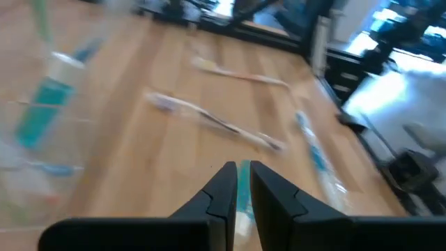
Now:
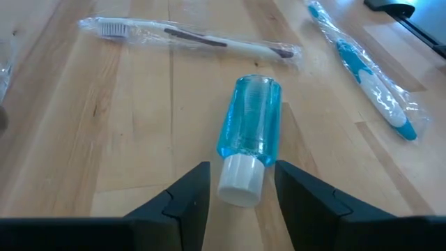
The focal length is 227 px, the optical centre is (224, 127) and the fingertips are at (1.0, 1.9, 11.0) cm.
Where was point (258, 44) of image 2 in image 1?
[259, 137]
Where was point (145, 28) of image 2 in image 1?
[186, 108]
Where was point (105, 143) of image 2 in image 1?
[155, 185]
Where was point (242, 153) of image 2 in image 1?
[242, 212]
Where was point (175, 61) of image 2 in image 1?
[203, 133]
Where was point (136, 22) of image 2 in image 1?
[182, 103]
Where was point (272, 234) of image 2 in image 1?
out of view
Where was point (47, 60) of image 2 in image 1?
[117, 113]
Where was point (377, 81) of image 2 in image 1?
[329, 180]
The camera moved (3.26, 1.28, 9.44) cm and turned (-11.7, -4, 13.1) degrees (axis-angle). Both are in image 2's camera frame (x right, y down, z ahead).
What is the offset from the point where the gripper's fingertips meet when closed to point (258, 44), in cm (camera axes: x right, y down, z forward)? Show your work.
In image 1: (259, 137)
Lens distortion: small
Corrected for the turn = (259, 137) rotated by (11.7, 4, -13.1) degrees = (272, 80)
Parallax in y = 80 - 44 = 36 px
Pixels from centre = 80 - 127 = -47 px
Depth = (focal length · move down - pixels from centre · move ahead) / parallax = (227 · 1.28 - (-47) · 9.44) / 36 = (290.56 - (-443.68)) / 36 = 734.24 / 36 = 20.4 cm
Right of the camera = (x - centre x) · depth / focal length = (258 - 224) · 20.4 / 227 = 3.1 cm
Down from the camera = (y - centre y) · depth / focal length = (44 - 127) · 20.4 / 227 = -7.5 cm
From the fingertips = (right, down, depth) - fingertips = (3.1, -7.5, 20.4) - (1.0, 1.9, 11.0) = (2.1, -9.4, 9.4) cm
Between the fingers? no
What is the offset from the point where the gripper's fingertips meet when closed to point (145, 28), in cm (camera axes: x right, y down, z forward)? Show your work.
In image 1: (186, 108)
Lens distortion: small
Corrected for the turn = (186, 108) rotated by (11.7, 4, -13.1) degrees = (192, 68)
Parallax in x = 192 - 145 = 47 px
Pixels from centre = 192 - 224 = -32 px
Depth = (focal length · move right - pixels from centre · move ahead) / parallax = (227 · 3.26 - (-32) · 9.44) / 47 = (740.02 - (-302.08)) / 47 = 1042.1 / 47 = 22.2 cm
Right of the camera = (x - centre x) · depth / focal length = (145 - 224) · 22.2 / 227 = -7.7 cm
Down from the camera = (y - centre y) · depth / focal length = (28 - 127) · 22.2 / 227 = -9.7 cm
From the fingertips = (right, down, depth) - fingertips = (-7.7, -9.7, 22.2) - (1.0, 1.9, 11.0) = (-8.7, -11.6, 11.2) cm
Between the fingers? no
